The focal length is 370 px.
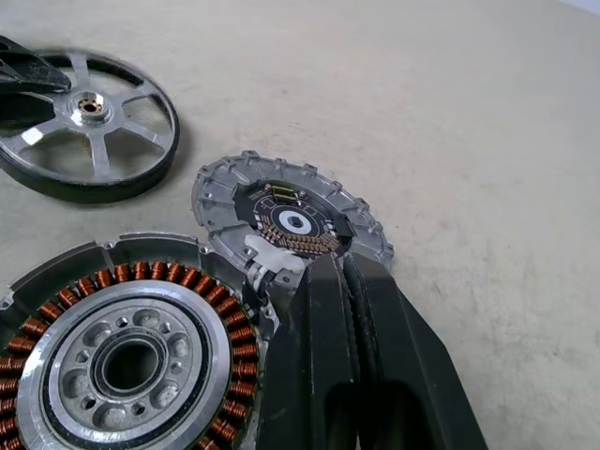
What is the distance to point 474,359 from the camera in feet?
0.48

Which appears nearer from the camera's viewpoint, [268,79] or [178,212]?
[178,212]

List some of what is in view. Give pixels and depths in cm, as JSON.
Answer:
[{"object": "motor housing", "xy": [127, 351], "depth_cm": 11.2}, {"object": "grey lid", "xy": [290, 220], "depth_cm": 15.8}, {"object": "spoked rotor", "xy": [89, 121], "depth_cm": 17.6}]

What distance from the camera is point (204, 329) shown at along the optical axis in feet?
0.38

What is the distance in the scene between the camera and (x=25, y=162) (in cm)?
15.5

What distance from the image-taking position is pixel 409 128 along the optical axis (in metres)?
0.24

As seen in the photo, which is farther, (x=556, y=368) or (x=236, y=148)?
(x=236, y=148)

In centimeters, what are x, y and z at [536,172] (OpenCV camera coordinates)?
(15.4, -3.4, 23.4)

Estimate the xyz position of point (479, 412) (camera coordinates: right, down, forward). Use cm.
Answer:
(6.6, 6.8, 13.2)

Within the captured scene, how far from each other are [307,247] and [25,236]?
11.6cm

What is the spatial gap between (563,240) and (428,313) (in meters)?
0.10

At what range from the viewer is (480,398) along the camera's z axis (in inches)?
5.35

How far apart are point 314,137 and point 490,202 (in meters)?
0.11

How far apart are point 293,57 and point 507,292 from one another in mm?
220

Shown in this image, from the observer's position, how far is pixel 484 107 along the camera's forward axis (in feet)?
0.91

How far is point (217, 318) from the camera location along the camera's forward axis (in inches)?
4.67

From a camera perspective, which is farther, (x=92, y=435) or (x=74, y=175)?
(x=74, y=175)

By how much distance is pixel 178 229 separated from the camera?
16.5 cm
